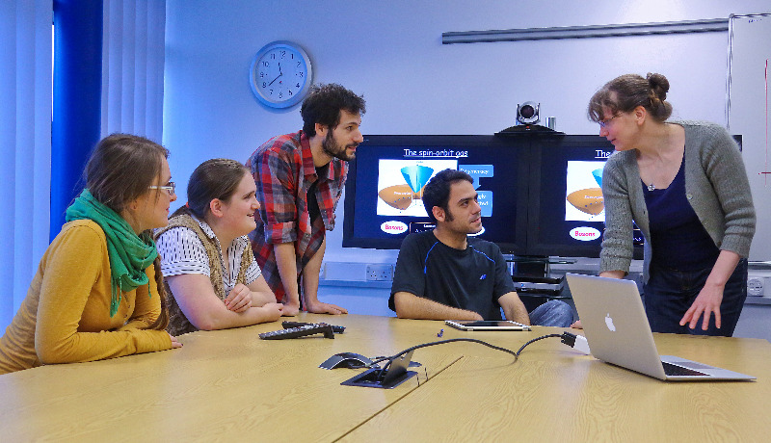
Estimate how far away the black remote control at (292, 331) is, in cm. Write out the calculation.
Opposite edges: (259, 334), (333, 332)
Real span across the view ≈ 18.9 cm
Span in pixels = sqrt((333 - 259)^2 + (334 - 332)^2) = 74 px
Focal length ≈ 680 px
Distance from the camera = focal length * real span / span in pixels = 680 * 18.9 / 74 = 173.7 cm
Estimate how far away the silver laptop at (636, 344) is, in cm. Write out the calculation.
Opposite edges: (567, 275), (755, 378)
Real span across the view ≈ 43.0 cm
Span in pixels = sqrt((755 - 567)^2 + (378 - 275)^2) = 214 px
Distance from the camera = focal length * real span / span in pixels = 680 * 43.0 / 214 = 136.6 cm
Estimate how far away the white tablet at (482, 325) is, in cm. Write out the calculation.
Opposite edges: (449, 325), (529, 326)
Real span across the view ≈ 24.3 cm
Span in pixels = sqrt((529 - 449)^2 + (326 - 325)^2) = 80 px
Distance from the camera = focal length * real span / span in pixels = 680 * 24.3 / 80 = 206.6 cm
